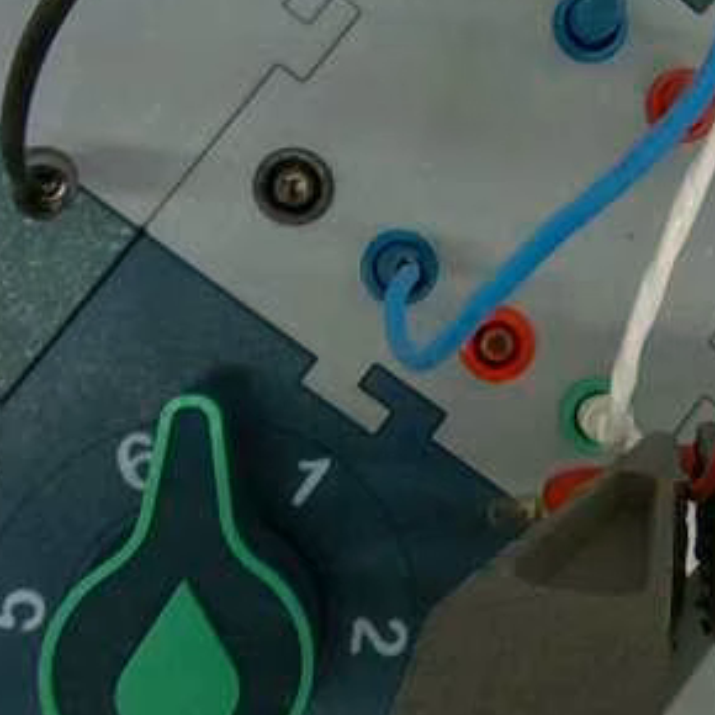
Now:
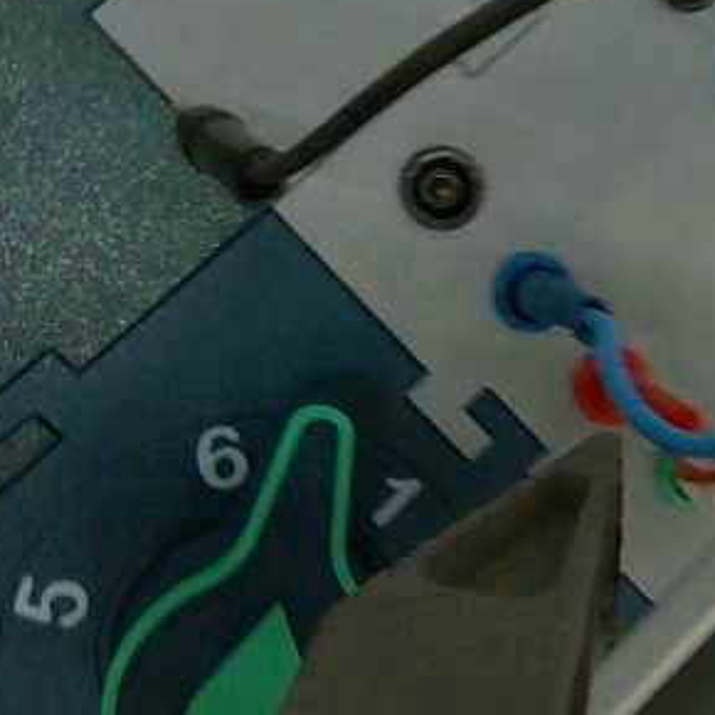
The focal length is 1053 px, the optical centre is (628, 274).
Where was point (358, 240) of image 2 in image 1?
[226, 247]
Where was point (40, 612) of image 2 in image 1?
[4, 620]
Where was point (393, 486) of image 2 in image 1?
[306, 468]
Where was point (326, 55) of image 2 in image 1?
[165, 87]
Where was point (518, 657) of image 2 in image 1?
on the gripper
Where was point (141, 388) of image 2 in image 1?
[57, 409]
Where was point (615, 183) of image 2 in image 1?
[462, 154]
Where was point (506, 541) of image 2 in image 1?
on the gripper
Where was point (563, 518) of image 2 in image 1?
on the gripper
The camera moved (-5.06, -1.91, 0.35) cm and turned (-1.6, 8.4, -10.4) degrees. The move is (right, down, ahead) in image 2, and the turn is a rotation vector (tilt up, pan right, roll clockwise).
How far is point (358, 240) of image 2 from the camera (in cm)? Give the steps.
Same point in image 1: (226, 247)
Lens distortion: small
Corrected for the turn = (226, 247) rotated by (1.6, -8.4, 10.4) degrees = (52, 123)
Shift in x = 52 - 358 = -306 px
Pixels from centre = 52 - 628 = -576 px
Depth = (focal length * move right - pixels from centre * move ahead) / shift = (1053 * (-5.06) - (-576) * 0.35) / (-306) = (-5328.18 - (-201.6)) / (-306) = -5126.58 / (-306) = 16.8 cm
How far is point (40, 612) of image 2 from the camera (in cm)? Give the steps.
Same point in image 1: (4, 620)
Lens distortion: too large to triangulate
Depth ≈ 15.7 cm
